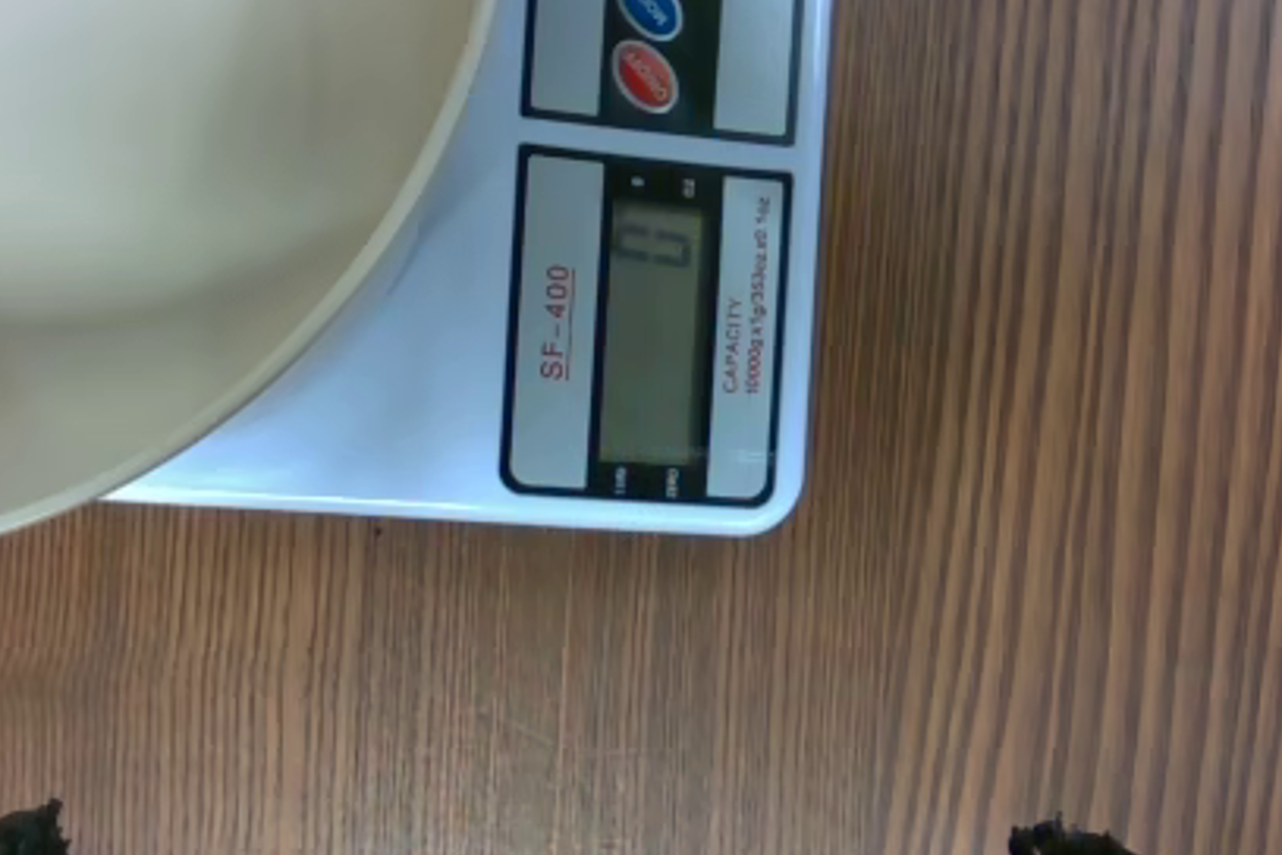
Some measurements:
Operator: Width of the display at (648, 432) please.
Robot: 1.9cm
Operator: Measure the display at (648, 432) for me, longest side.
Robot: 5.2cm
